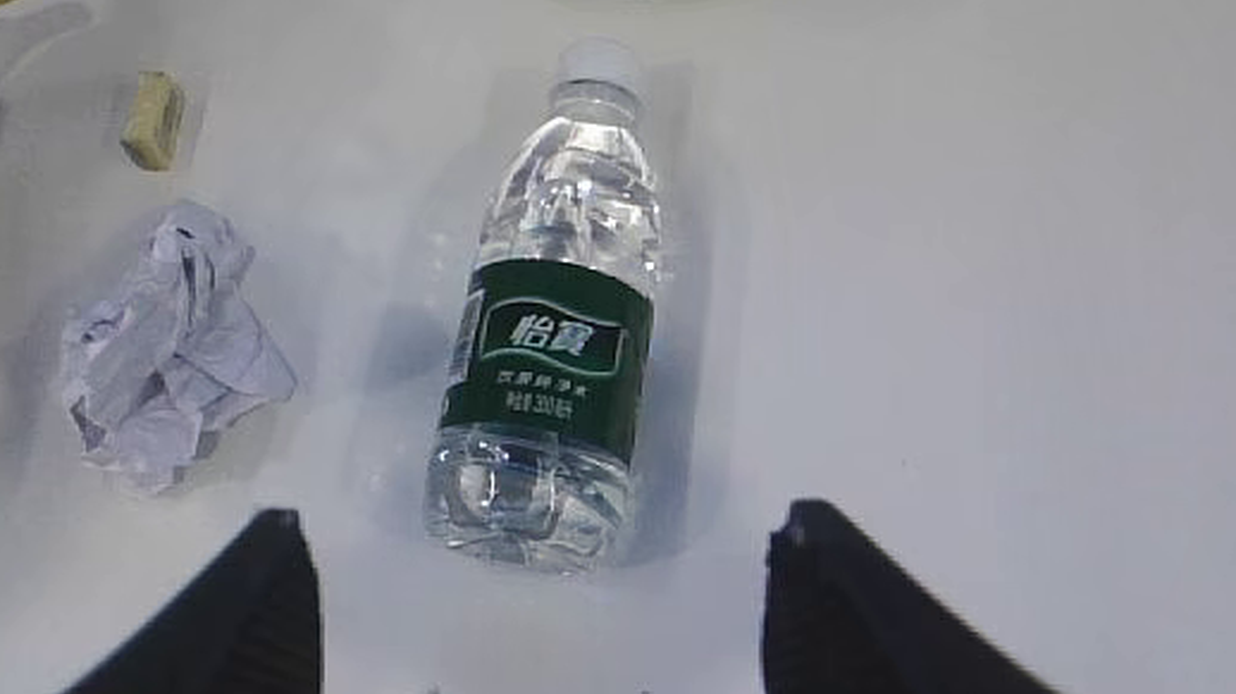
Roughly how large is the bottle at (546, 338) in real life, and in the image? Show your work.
Actual size: about 17.7 cm
Endpoints: (523, 563), (576, 46)
Apparent size = sqrt((576 - 523)^2 + (563 - 46)^2) = 520 px
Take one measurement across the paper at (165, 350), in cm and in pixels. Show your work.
Actual size: about 5.8 cm
Endpoints: (117, 287), (224, 428)
Apparent size = sqrt((224 - 117)^2 + (428 - 287)^2) = 177 px
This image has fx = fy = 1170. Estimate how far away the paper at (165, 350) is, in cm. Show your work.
Distance from the camera = focal length * actual size / apparent size = 1170 * 5.8 / 177 = 38.3 cm
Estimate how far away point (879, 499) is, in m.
0.366
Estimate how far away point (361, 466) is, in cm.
39.7
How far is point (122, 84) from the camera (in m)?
0.484
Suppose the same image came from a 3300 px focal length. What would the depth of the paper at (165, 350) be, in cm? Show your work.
Distance from the camera = focal length * actual size / apparent size = 3300 * 5.8 / 177 = 108.1 cm
